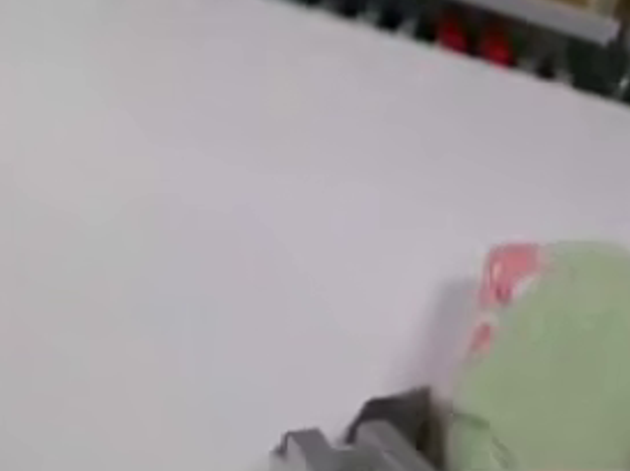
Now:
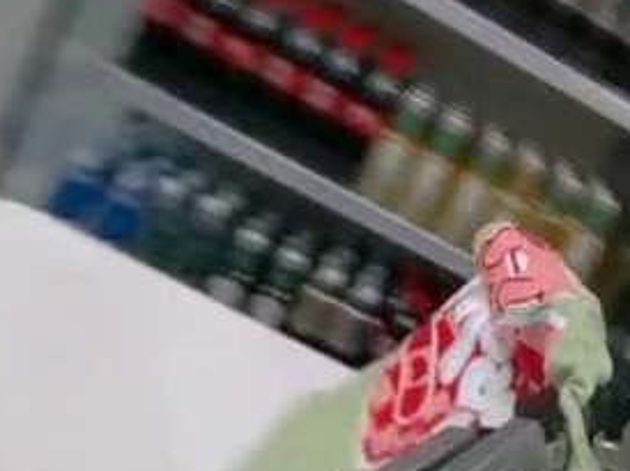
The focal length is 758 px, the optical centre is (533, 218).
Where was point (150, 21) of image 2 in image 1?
out of view
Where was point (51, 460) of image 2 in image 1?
[18, 65]
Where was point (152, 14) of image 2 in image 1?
out of view
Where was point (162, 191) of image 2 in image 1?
out of view
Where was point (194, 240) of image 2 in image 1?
hidden
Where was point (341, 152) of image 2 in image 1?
out of view
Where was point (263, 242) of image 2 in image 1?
hidden
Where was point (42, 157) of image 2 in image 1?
out of view
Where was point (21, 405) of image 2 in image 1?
out of view
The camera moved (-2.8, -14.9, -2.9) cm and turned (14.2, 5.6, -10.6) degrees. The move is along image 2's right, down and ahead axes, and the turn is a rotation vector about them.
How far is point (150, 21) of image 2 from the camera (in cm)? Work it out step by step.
Same point in image 1: out of view, so can't triangulate
Depth by eye ≈ 117.4 cm
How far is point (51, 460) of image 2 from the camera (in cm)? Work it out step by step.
Same point in image 1: (18, 65)
Lens distortion: too large to triangulate
Depth by eye ≈ 36.1 cm
